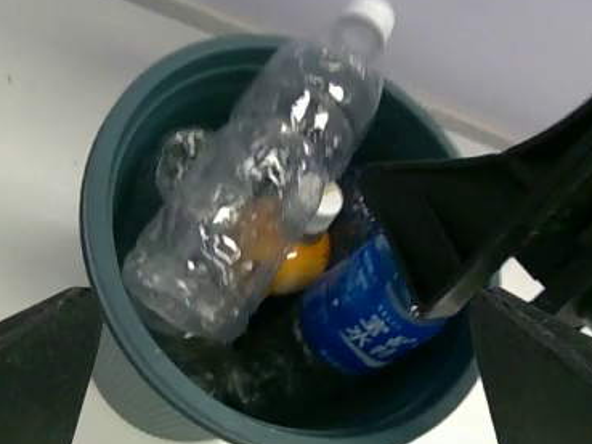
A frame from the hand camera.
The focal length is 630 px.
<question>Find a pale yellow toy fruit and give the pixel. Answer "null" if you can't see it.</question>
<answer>null</answer>
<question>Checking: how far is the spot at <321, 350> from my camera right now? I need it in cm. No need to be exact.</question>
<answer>36 cm.</answer>
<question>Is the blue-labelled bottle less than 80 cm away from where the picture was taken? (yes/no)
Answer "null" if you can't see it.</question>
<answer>Yes.</answer>
